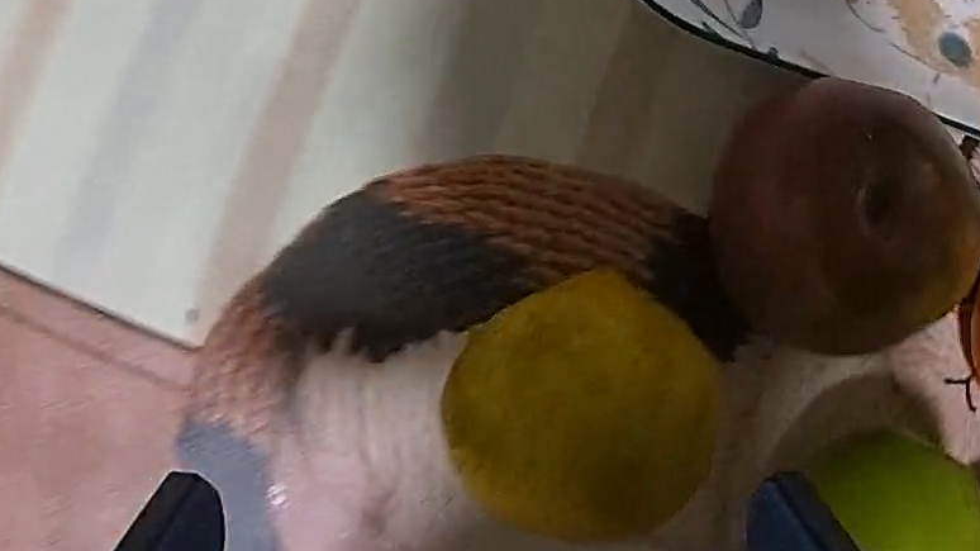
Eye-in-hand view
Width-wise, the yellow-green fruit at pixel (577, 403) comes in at 2.1 in.
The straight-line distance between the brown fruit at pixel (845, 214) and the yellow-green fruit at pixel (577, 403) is 2.5 in.
